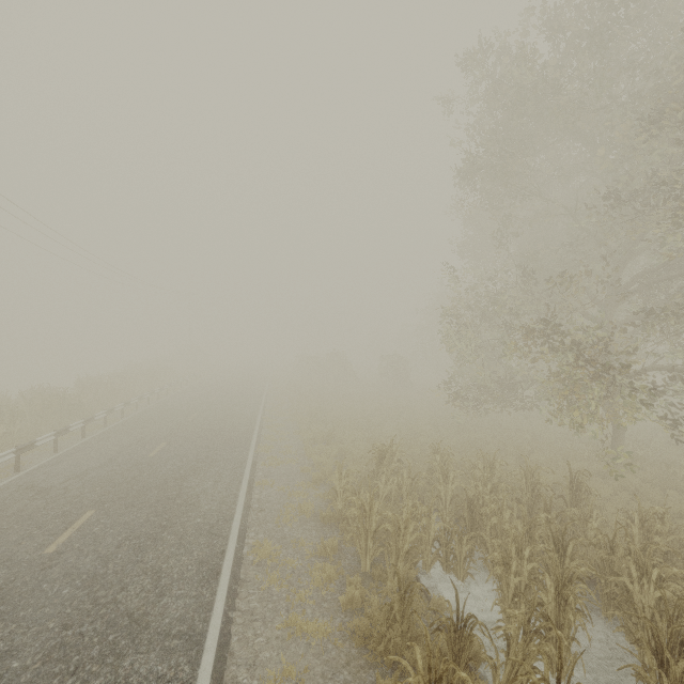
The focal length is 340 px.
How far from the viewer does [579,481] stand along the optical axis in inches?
338

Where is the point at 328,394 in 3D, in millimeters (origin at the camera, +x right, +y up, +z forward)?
(-1124, -4450, 28766)

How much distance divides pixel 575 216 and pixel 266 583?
1677cm

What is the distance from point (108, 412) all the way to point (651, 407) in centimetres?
2307

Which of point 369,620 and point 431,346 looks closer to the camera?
point 369,620

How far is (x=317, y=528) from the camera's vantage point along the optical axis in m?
8.62

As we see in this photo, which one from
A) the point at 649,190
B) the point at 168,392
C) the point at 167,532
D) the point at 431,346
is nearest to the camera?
the point at 167,532

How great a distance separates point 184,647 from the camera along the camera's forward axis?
16.6 feet

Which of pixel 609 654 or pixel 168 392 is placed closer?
pixel 609 654

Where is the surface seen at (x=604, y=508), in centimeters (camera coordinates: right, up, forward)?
(732, -464, 955)

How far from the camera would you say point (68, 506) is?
8945 millimetres

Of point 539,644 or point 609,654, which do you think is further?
point 609,654

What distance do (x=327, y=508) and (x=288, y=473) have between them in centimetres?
340

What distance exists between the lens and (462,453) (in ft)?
48.3

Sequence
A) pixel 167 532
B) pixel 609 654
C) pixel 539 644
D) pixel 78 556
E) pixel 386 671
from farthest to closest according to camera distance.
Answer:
pixel 167 532 → pixel 78 556 → pixel 609 654 → pixel 386 671 → pixel 539 644

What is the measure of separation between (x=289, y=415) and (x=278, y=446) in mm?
6238

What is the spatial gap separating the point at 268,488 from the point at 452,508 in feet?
18.3

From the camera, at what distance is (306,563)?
23.8 ft

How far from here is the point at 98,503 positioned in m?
9.06

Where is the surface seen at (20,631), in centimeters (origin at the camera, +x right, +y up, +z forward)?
(-484, -436, 515)

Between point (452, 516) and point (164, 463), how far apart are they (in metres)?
9.71

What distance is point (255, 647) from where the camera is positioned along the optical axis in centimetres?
526

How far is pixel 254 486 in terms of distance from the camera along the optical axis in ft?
35.7
